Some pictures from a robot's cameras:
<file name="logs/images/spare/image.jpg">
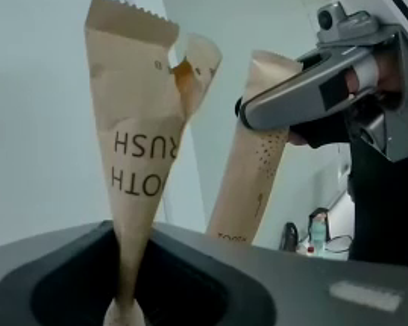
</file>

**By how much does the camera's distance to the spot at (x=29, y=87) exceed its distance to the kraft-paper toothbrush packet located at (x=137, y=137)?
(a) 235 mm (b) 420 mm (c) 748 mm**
a

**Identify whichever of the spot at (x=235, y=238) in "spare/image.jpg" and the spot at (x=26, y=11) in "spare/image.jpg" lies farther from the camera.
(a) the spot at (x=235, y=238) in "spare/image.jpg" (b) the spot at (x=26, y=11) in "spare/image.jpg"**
b

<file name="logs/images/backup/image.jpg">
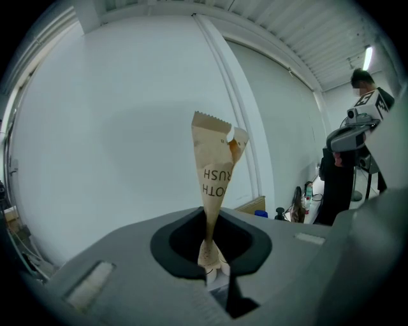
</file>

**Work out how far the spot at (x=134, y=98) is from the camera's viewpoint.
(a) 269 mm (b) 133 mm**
a

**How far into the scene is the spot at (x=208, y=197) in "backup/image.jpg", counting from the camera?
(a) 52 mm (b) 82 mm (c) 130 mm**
b

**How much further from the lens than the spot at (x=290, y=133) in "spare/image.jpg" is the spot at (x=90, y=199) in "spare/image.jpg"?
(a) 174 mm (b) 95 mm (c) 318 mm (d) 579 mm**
a

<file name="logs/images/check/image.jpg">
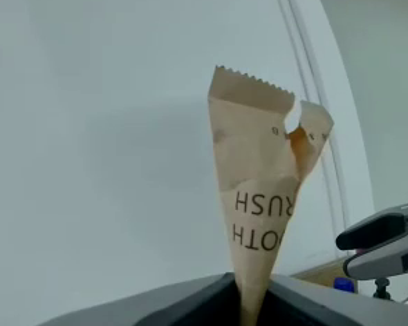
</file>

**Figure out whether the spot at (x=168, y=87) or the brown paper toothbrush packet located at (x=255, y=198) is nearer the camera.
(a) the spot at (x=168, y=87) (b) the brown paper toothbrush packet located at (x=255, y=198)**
b

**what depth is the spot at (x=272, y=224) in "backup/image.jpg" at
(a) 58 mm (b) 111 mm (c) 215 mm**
a

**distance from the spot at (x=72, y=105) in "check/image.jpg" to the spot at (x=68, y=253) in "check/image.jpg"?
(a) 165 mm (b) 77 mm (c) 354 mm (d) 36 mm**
c

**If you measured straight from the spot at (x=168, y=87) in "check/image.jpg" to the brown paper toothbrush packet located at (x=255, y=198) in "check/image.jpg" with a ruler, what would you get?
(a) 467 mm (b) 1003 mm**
a

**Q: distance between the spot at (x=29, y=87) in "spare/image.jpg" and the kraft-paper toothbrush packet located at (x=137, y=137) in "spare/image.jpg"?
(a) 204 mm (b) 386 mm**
b

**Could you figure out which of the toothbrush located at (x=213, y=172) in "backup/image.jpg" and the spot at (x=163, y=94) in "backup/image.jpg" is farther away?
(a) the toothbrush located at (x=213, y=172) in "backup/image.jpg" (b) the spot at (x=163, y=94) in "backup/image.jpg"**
b

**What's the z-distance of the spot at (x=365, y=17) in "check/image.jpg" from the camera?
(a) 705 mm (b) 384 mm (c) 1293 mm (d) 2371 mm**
a

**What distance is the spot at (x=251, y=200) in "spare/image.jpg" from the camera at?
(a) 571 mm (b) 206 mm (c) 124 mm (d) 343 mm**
b

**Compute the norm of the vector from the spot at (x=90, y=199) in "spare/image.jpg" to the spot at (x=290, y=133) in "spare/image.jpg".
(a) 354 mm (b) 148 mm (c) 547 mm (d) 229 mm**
a

